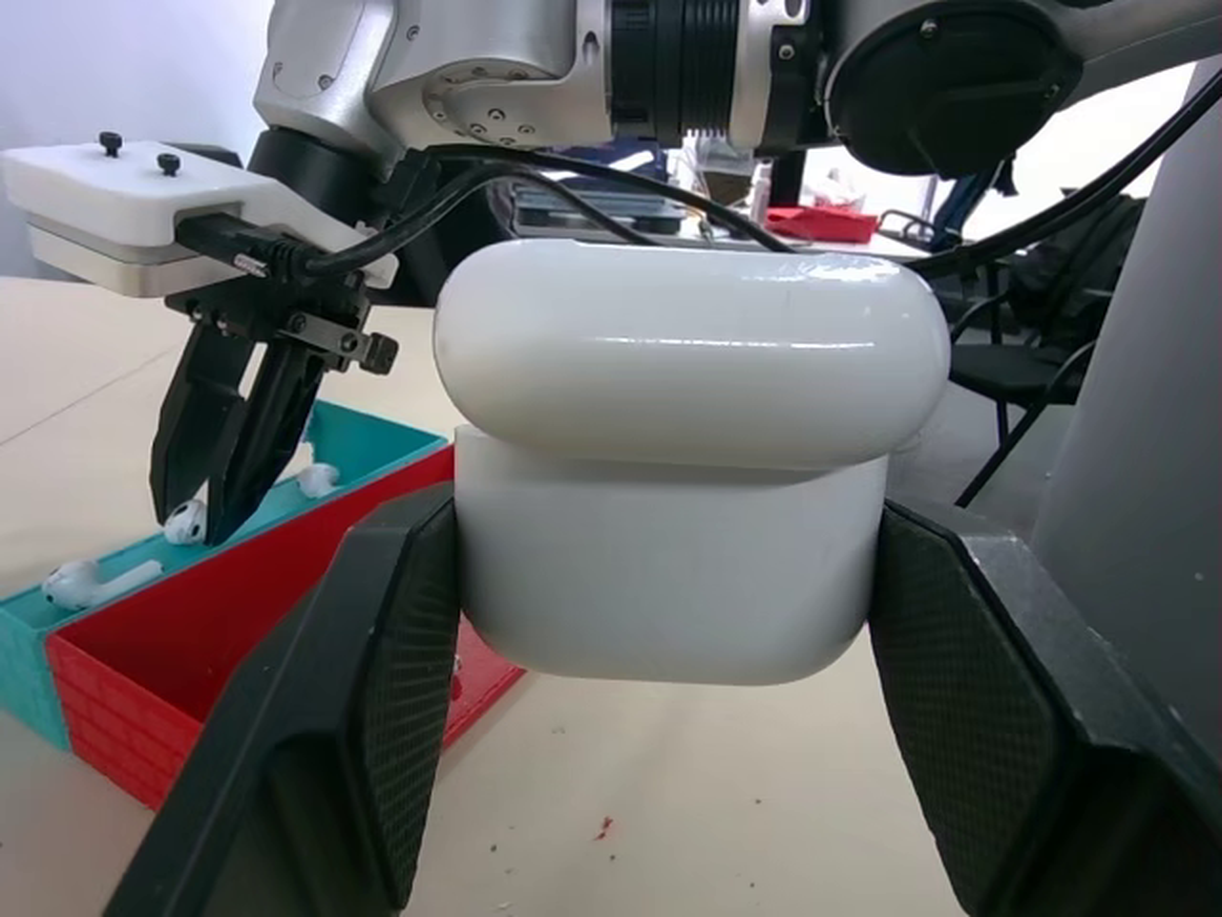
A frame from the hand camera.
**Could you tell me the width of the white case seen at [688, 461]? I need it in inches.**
Close to 1.9 inches.

